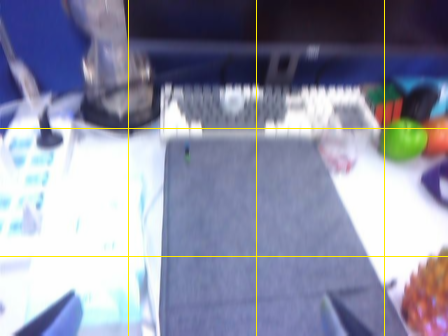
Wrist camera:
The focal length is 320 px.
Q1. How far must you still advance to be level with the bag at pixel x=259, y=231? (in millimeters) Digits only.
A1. 282

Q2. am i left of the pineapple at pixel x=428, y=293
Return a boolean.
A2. True

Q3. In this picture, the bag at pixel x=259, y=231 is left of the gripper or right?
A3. right

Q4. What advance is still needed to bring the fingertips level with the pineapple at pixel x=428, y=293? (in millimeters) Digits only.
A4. 177

